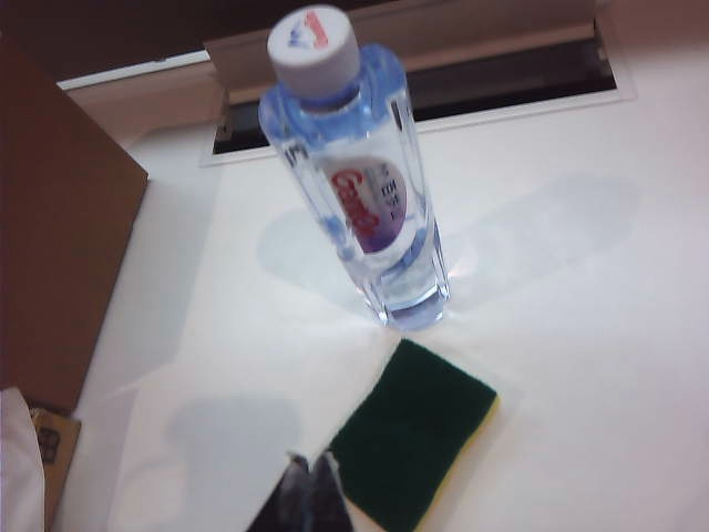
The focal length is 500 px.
Question: From the camera's point of view, is pixel 596,52 or the bottle near 360,178 farther away?
Answer: pixel 596,52

Question: From the camera's point of view, is the sponge near 412,430 or pixel 358,72 farther away?
Answer: the sponge near 412,430

Question: From the camera's point of view, is pixel 340,266 or pixel 561,372 farther away?
Answer: pixel 340,266

Question: Give me the range from the camera to pixel 193,376.
Answer: 0.393 m

Question: Find the depth of pixel 75,105.
Answer: 0.418 m

Question: Work out how far pixel 653,61 is from the camera's viewpoint.
Answer: 0.428 m

Question: Estimate, in the real 3D scene, the distance from pixel 596,52 to the sponge near 412,430.
Answer: 0.366 m

